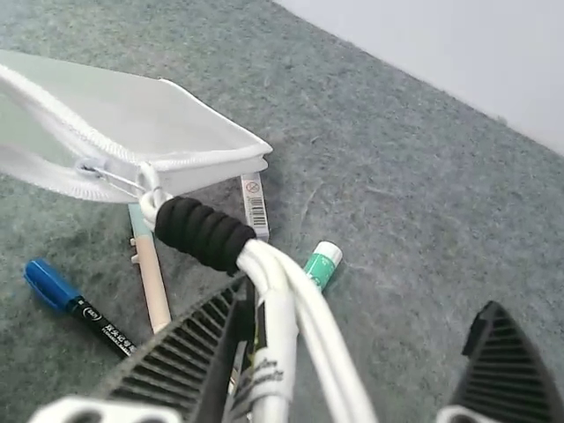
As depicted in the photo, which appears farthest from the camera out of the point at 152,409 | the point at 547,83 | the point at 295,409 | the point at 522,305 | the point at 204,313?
the point at 547,83

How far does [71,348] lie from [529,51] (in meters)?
0.444

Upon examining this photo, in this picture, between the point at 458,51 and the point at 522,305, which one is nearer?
the point at 522,305

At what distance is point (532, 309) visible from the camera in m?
0.304

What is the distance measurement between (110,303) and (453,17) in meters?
0.389

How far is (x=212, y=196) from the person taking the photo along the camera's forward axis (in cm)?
31.5

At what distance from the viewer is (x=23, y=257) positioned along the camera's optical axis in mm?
266

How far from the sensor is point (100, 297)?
0.258m

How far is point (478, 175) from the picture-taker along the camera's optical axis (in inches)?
14.80

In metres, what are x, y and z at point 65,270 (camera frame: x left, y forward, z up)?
(0.149, 0.265, -0.039)

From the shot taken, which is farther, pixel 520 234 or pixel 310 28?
pixel 310 28

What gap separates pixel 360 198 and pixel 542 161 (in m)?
0.209

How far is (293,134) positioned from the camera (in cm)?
36.7

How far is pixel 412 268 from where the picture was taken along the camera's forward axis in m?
0.307

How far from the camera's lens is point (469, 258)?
1.053 feet

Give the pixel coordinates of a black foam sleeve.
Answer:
(204, 231)

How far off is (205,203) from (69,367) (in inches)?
5.53

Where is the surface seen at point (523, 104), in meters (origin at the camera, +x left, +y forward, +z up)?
(-0.237, 0.405, 0.109)
